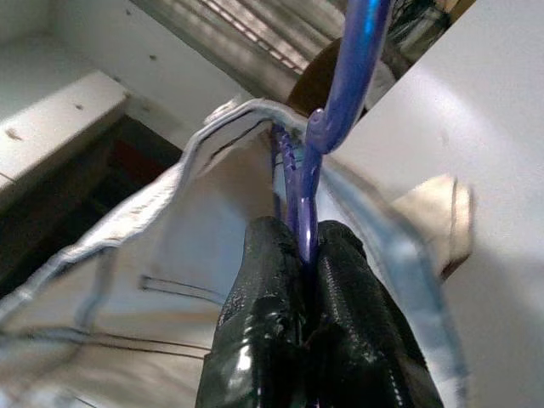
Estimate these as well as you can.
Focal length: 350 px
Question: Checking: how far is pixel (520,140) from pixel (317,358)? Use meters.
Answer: roughly 0.29 meters

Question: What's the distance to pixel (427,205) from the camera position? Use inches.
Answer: roughly 12 inches

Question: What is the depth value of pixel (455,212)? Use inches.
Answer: roughly 11 inches

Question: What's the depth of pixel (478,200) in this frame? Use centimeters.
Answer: roughly 27 centimeters

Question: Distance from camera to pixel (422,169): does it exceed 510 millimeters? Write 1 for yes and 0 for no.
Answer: 0

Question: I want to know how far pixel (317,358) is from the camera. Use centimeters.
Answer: roughly 6 centimeters

